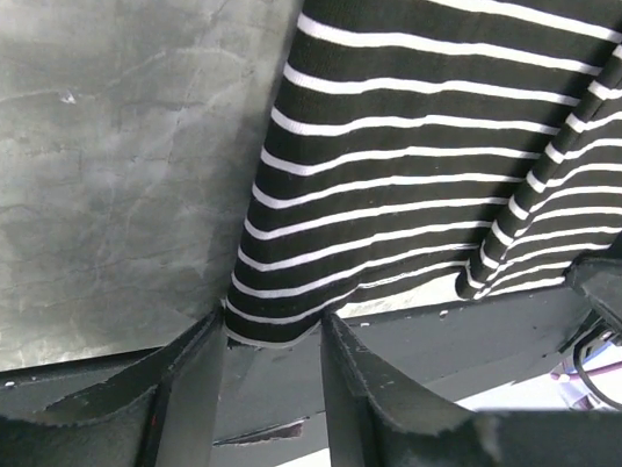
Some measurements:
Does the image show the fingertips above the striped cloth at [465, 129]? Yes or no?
No
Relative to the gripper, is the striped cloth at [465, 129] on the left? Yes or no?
No
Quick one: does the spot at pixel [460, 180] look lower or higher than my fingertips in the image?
Higher
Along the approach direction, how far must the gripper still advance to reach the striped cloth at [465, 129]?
0.032 m
